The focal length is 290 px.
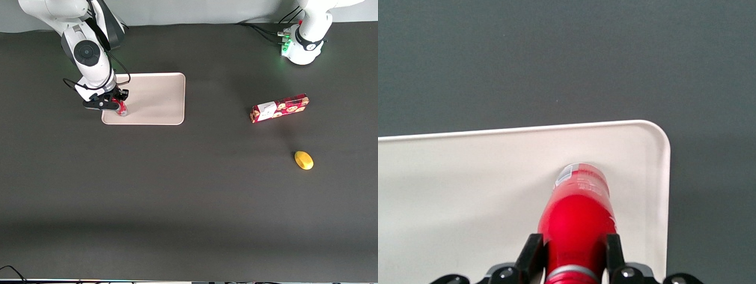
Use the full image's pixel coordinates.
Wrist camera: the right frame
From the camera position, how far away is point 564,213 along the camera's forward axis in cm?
15.4

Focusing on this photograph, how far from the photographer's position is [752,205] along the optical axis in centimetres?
29.3

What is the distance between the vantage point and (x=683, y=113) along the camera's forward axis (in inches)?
10.91

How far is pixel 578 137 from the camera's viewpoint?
276 millimetres

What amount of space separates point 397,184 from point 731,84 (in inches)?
13.33

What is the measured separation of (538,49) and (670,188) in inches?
7.37

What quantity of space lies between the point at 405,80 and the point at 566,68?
144mm

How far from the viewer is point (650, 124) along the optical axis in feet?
0.893

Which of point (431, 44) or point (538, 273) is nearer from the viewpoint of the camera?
point (538, 273)

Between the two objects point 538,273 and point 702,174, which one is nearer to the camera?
point 538,273

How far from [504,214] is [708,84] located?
0.239 metres

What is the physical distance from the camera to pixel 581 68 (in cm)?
26.8

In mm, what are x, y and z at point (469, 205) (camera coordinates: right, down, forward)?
(-95, 63, 290)

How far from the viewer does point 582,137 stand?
276 millimetres

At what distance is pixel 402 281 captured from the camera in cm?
31.1

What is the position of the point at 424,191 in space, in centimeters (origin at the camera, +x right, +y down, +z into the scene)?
(-13.8, 4.8, 28.7)

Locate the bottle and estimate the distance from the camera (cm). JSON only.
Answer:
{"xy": [576, 228], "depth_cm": 14.1}
